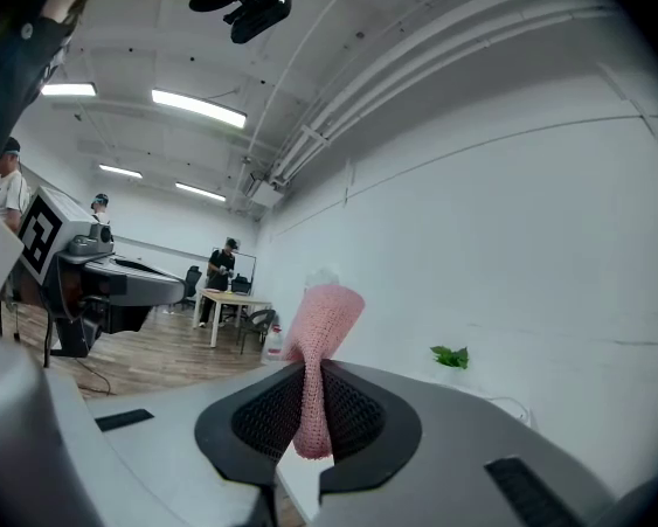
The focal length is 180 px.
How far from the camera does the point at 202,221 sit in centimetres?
450.4

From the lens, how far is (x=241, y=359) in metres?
2.072

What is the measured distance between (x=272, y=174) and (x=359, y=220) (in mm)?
2002

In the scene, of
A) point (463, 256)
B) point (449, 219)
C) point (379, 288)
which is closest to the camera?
point (463, 256)

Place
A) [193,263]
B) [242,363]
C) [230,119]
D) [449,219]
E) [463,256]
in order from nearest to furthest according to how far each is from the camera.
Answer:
[463,256]
[449,219]
[230,119]
[242,363]
[193,263]

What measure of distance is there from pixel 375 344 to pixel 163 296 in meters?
1.296

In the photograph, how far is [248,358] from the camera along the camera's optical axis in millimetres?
2165

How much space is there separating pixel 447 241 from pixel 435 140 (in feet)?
2.783

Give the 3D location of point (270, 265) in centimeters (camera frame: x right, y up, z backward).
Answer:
(-122.7, -4.4, -360.1)

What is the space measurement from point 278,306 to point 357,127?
291.7 cm

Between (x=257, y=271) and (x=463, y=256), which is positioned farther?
(x=257, y=271)

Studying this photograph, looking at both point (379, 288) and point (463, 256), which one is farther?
point (379, 288)

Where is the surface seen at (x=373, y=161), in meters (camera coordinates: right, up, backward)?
(0.467, 1.054, -1.695)

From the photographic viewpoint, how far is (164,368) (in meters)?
1.223

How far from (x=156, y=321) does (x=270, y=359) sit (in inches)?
90.44

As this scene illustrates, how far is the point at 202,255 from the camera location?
14.654 ft

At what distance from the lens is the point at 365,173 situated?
176.2cm

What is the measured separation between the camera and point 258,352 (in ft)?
8.016

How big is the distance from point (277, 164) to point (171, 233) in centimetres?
396.1

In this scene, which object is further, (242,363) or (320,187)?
(320,187)

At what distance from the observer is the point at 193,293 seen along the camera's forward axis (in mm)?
3712

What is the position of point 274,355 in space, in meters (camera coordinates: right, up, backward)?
(-0.724, -1.231, -2.119)

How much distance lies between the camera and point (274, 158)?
9.728ft
